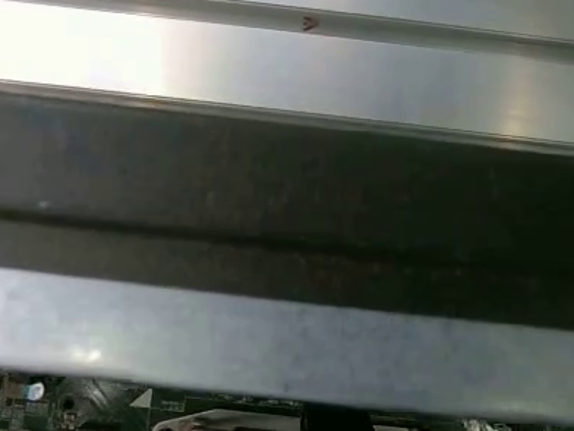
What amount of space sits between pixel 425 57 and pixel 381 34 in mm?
19

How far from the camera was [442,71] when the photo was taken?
0.22m

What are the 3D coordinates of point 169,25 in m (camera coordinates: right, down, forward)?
(-0.045, -0.072, 0.217)

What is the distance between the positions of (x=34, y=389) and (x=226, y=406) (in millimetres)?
58

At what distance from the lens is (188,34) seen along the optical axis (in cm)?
21.7

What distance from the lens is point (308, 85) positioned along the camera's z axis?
217mm

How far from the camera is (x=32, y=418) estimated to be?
186 millimetres

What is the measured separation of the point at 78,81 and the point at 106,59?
13 millimetres

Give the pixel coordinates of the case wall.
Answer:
[302, 222]

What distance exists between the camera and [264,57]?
21.7 cm

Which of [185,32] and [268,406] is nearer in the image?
[268,406]

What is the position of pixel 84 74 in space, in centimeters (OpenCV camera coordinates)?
(-7.5, -5.2, 21.4)

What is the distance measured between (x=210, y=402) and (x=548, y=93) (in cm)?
16.6

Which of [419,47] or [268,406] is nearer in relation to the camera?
[268,406]

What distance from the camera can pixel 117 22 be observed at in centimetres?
21.6

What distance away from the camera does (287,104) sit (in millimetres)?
216

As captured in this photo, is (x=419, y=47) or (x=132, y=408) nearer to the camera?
(x=132, y=408)

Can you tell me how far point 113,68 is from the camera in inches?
8.44
